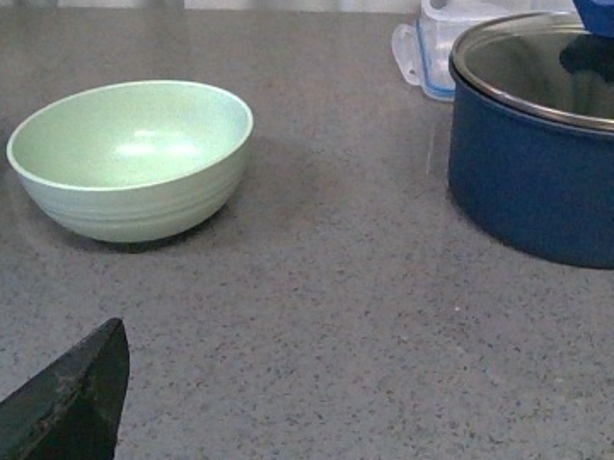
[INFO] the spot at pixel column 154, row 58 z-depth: 0.644m
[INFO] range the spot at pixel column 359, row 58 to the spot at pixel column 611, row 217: 0.346m
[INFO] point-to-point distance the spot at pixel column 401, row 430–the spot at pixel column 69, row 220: 0.202m
